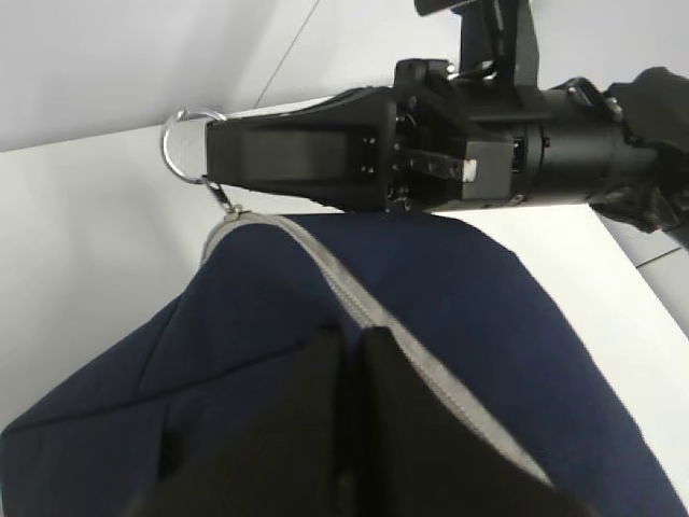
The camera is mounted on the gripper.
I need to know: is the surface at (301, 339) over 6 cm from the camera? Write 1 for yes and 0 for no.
1

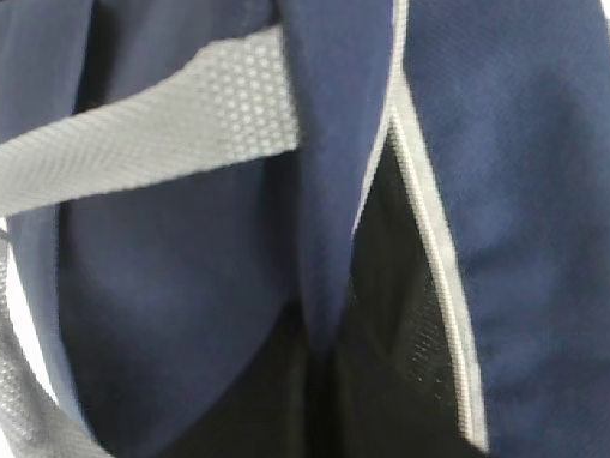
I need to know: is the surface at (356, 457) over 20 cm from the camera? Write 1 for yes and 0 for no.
0

